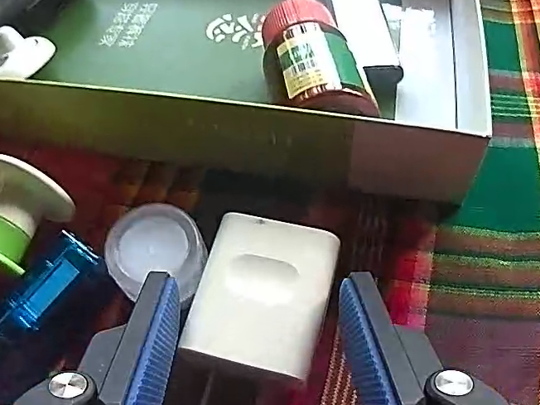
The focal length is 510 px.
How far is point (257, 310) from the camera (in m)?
0.12
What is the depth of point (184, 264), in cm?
13.1
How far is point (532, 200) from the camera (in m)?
0.15
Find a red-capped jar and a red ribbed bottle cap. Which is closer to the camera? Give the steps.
Red-capped jar: at (310, 68), depth: about 14.7 cm
Red ribbed bottle cap: at (296, 8), depth: about 17.0 cm
Depths: 14.7 < 17.0
Closer: red-capped jar
